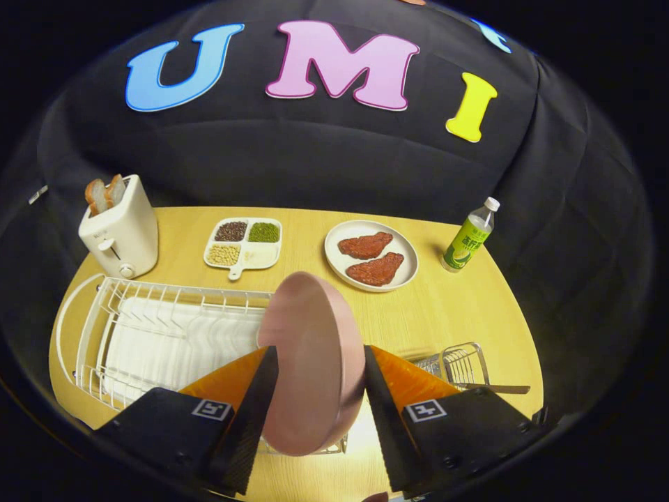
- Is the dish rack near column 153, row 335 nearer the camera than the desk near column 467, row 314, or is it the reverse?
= dish rack
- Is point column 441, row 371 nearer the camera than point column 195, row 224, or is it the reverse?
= point column 441, row 371
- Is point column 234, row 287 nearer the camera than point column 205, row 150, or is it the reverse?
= point column 234, row 287
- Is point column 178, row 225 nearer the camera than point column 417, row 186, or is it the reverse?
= point column 178, row 225
